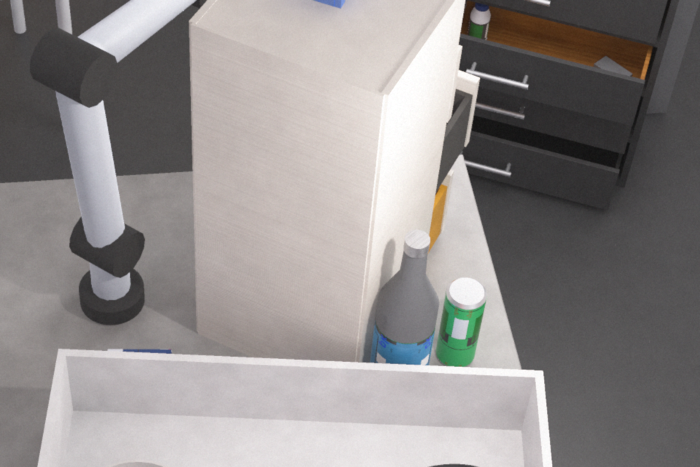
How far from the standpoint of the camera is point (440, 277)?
208.5 cm

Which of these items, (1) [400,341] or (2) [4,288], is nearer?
(1) [400,341]

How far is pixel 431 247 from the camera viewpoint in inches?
82.97

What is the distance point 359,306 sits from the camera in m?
1.791

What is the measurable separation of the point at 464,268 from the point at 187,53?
1639 millimetres

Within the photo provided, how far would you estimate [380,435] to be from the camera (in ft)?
6.224

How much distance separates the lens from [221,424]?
1.894 metres

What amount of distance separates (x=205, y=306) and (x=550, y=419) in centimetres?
116.9

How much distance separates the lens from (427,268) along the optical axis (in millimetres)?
2095

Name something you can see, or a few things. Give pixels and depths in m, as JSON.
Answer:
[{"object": "bottle", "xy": [407, 309], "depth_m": 1.778}]

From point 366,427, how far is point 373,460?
0.050m

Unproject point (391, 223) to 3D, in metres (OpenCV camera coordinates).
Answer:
(0.049, -0.012, 1.756)

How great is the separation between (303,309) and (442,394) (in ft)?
0.672

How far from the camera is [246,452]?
6.130ft

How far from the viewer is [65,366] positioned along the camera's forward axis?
180.8 centimetres

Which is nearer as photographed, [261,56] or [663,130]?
[261,56]

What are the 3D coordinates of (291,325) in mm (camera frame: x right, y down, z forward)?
(-75, 118, 1882)

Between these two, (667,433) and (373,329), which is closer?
(373,329)
